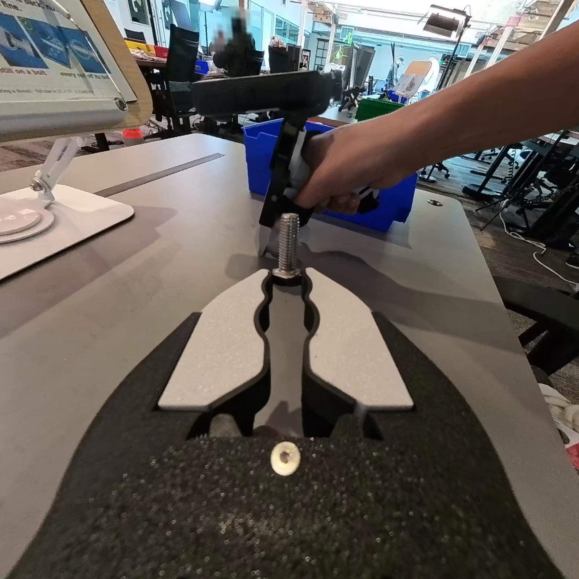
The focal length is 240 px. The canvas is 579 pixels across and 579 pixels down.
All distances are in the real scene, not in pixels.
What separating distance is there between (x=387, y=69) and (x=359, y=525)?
6.88 m

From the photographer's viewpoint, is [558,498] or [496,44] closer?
[558,498]

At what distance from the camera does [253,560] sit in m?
0.04

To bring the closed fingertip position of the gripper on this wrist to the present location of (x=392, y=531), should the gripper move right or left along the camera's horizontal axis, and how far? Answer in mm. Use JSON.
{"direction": "right", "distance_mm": 18}

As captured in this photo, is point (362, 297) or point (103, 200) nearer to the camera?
point (362, 297)

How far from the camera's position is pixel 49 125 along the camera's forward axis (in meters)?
0.21

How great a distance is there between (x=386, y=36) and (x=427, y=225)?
6.97 metres

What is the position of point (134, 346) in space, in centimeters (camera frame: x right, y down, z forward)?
(-12.7, 4.7, 19.8)

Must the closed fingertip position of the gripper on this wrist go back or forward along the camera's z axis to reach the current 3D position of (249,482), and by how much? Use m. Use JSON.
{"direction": "back", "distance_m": 0.098}

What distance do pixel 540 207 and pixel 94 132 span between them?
4.23 metres

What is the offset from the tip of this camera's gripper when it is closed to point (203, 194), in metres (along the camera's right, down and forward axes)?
(-0.151, -0.159, 0.287)

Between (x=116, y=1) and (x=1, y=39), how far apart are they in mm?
6709

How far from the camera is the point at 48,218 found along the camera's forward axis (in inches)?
11.69

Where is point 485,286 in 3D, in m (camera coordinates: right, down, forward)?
(0.270, -0.005, 0.336)

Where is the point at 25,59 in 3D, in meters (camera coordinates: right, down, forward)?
(-0.221, -0.193, 0.204)

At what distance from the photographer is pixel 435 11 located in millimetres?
1773

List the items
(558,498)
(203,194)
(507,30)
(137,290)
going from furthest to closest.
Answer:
(507,30)
(203,194)
(137,290)
(558,498)

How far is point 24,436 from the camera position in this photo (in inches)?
5.74

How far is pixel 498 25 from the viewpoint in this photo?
4.32m

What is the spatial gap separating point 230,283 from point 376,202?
7.26 inches

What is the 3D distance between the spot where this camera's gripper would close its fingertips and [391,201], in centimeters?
31.3

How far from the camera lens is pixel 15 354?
0.594 feet

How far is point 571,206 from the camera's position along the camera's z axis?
2126 mm

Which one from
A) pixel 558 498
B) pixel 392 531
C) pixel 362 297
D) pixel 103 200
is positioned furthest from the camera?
pixel 103 200

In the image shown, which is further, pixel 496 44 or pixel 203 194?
pixel 496 44

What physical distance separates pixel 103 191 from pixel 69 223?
0.11 meters

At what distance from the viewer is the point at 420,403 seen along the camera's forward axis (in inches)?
2.48
